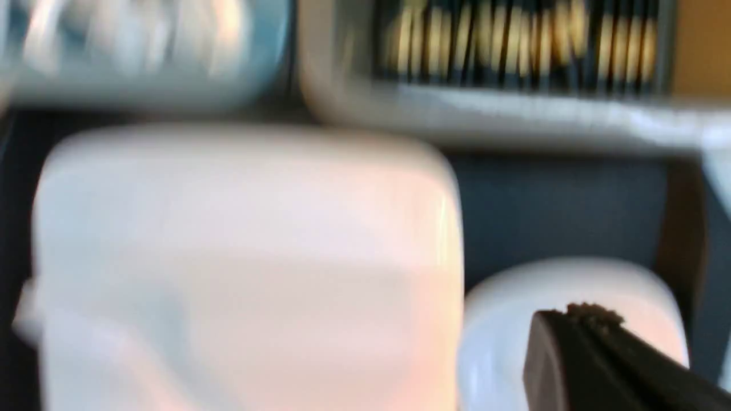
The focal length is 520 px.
Operator: Could you estimate how far the spot at pixel 509,337 is from the camera? [m] Tell me briefly.
Robot: Somewhere near 0.307 metres.
Operator: For this image, determine the depth of the spot at pixel 322,39. [m] Answer in a sentence.
Robot: It's about 0.275 metres away.
Operator: Estimate how far from the lens the spot at pixel 529,52 is. [m] Answer in a sentence.
Robot: It's about 0.282 metres away.
Operator: What's the depth to the spot at pixel 271,266? [m] Tell me briefly.
Robot: Around 0.304 metres.
Operator: Find the depth of the spot at pixel 478,55. [m] Tell me briefly.
Robot: Roughly 0.282 metres from the viewpoint.
Operator: How much distance separates the camera from the spot at pixel 666,28? [m] Answer in a sentence.
Robot: It's roughly 0.274 metres from the lens.
Operator: is the spot at pixel 440,32 further away than 0.1 metres from cam
Robot: Yes.
